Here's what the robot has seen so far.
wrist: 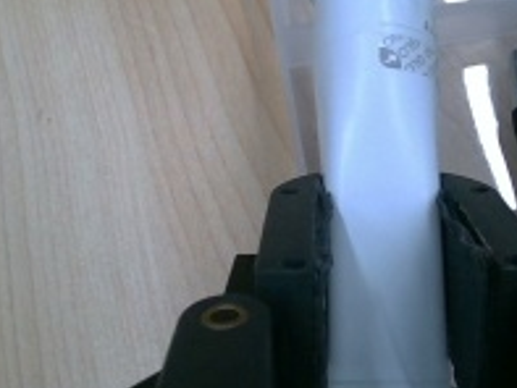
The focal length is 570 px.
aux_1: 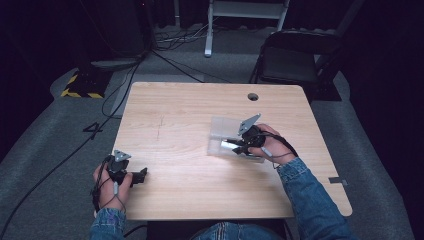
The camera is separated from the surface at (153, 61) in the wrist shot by 0.16 metres.
